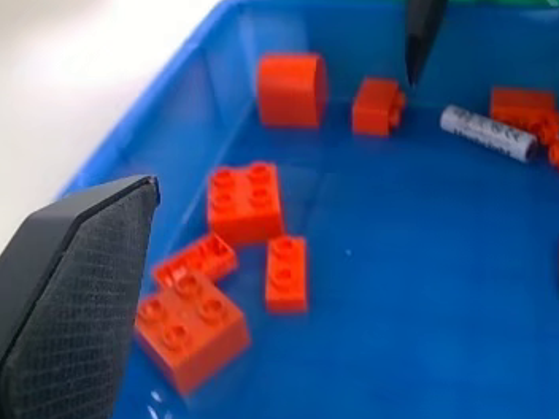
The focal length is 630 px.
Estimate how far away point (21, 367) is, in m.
0.059
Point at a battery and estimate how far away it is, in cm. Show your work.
Location: (501, 138)
Edge pixels: (442, 116), (536, 151)
Span in the image = √((536 − 442)² + (151 − 116)²) = 100 px
Physical span ≈ 4.7 cm
Depth = focal length × physical span ÷ span in the image = 630 × 4.7 ÷ 100 = 29.6 cm
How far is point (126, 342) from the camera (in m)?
0.086
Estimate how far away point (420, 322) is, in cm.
22.9
